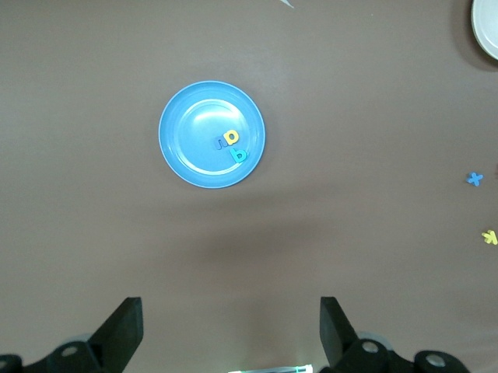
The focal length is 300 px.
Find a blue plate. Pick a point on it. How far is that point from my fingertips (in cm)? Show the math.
Where the fingertips would meet: pixel (232, 303), depth ≈ 16.4 cm
Blue plate: pixel (212, 126), depth ≈ 57.1 cm
Forward = object depth − fingertip depth = 57.1 − 16.4 = 40.7 cm
Right of the fingertips ≈ -6.4 cm
Down from the fingertips ≈ -18.3 cm
Straight-line distance = √(forward² + right² + down²) = √(40.7² + (-6.4)² + (-18.3)²) = 45.1 cm
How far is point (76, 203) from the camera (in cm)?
59.6
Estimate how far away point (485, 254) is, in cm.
64.2
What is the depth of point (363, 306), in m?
0.658
